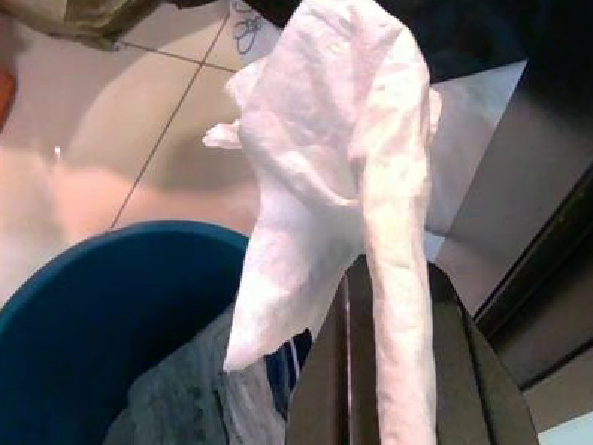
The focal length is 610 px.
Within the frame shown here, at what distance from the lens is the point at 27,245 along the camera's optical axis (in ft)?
2.829

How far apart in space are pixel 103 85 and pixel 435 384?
1011 millimetres

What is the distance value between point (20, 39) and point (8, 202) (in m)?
0.321

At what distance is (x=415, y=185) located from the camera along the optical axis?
0.256ft

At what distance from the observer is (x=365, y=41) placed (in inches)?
3.68

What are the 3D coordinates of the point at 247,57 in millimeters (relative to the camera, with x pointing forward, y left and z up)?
(636, 52, 174)

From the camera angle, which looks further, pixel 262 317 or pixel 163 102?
pixel 163 102

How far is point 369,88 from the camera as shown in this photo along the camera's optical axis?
96mm

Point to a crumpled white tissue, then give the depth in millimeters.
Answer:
(335, 142), 108 millimeters

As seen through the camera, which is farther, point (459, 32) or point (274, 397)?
point (274, 397)

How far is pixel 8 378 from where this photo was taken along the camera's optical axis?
0.522 meters

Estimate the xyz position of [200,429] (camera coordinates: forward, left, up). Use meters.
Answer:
(0.664, 0.100, -0.217)

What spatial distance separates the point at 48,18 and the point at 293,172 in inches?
32.24

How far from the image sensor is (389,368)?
69 millimetres

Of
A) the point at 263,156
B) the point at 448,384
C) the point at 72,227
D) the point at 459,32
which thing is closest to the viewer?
the point at 448,384

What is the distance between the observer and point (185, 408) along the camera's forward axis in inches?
27.19

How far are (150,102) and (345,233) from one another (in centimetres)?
90.5

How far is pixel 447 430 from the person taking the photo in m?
0.070
